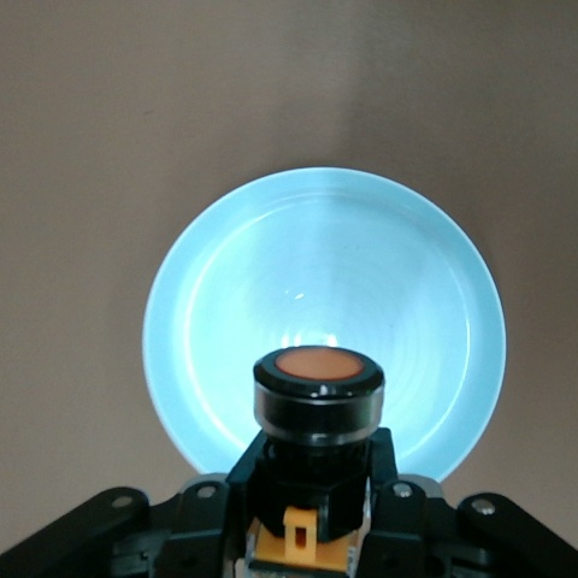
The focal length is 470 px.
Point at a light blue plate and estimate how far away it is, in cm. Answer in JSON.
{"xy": [307, 255], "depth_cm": 24.5}
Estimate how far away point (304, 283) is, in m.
0.247
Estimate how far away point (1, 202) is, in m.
0.249
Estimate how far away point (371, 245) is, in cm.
24.3
